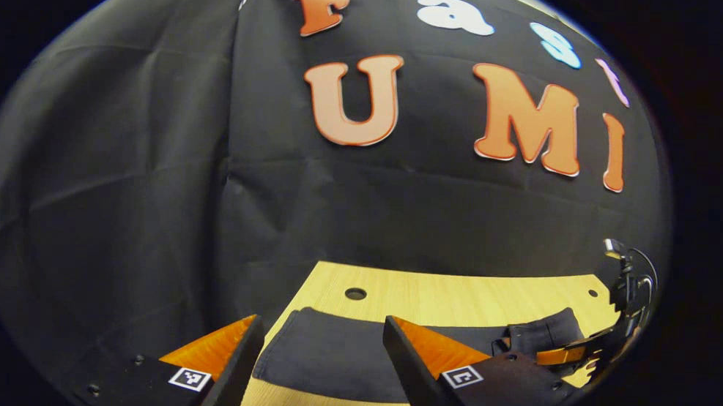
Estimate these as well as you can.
Q1. As seen in the photo, which lies farther from the camera: the spot at x=218, y=279 or the spot at x=170, y=282?
A1. The spot at x=218, y=279

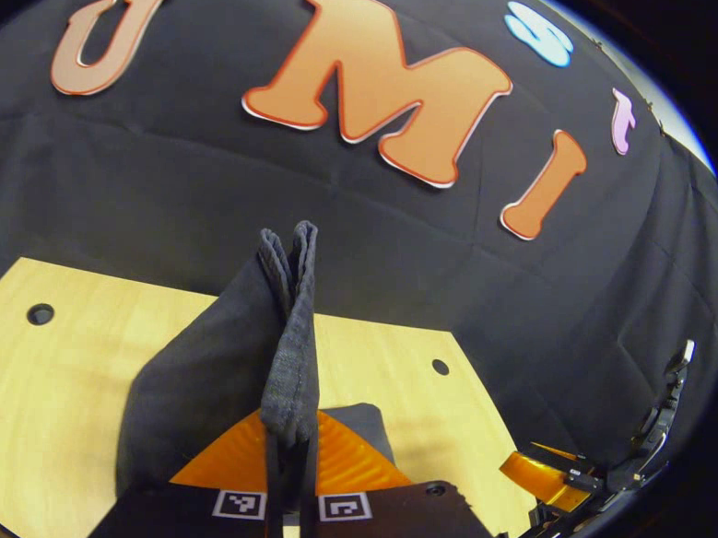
Q2. As seen in the photo, which lies farther from the camera: the spot at x=429, y=470 or the spot at x=519, y=376?
A2. The spot at x=519, y=376

